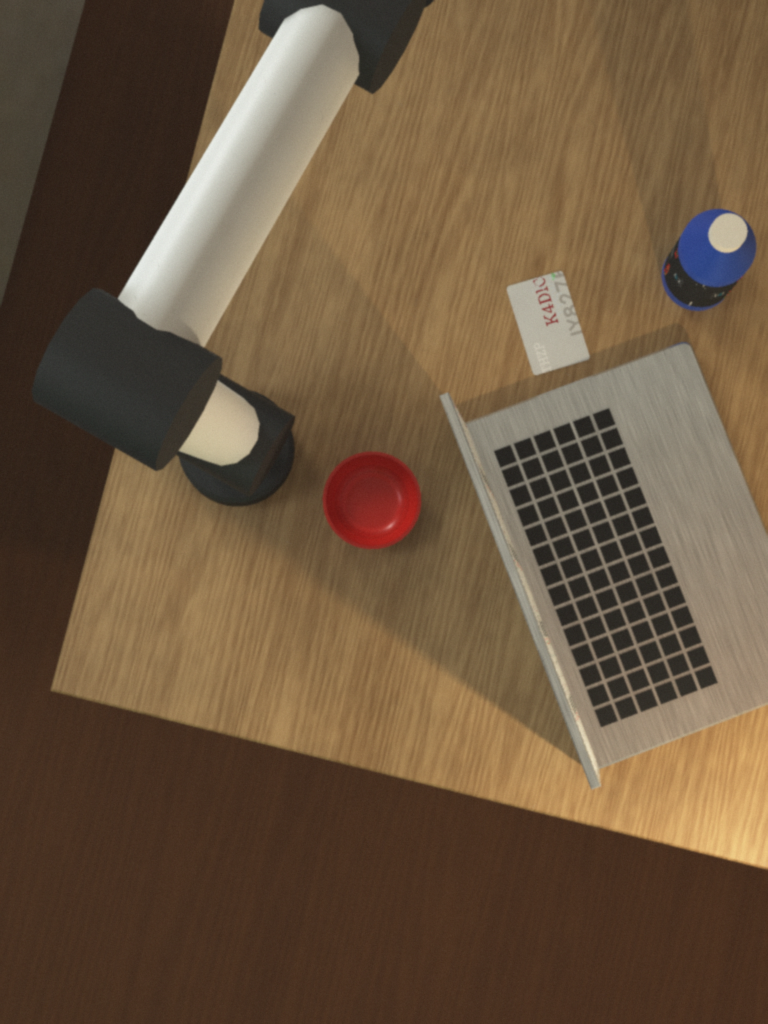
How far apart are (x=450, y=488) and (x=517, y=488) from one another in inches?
2.39

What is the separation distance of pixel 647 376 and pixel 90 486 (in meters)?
0.88

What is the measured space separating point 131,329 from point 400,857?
4.270 ft

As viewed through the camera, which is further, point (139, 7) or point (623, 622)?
point (139, 7)

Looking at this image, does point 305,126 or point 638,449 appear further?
point 638,449

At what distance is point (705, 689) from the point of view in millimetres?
1647

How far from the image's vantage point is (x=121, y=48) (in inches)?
93.61

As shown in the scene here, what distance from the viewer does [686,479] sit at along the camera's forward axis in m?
1.67

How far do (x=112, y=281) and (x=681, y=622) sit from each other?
99.7 centimetres

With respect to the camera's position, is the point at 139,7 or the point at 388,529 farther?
the point at 139,7

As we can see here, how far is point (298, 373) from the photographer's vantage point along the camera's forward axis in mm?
1690

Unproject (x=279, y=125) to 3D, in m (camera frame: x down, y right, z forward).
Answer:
(-0.240, -0.065, 1.157)

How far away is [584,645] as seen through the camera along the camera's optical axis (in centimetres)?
165.0

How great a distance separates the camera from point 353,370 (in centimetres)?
169.0

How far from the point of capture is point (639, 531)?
1663 mm

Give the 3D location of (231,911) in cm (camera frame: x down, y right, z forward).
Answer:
(48.3, -18.5, 225.4)

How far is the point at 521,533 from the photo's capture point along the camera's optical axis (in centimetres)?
166.2

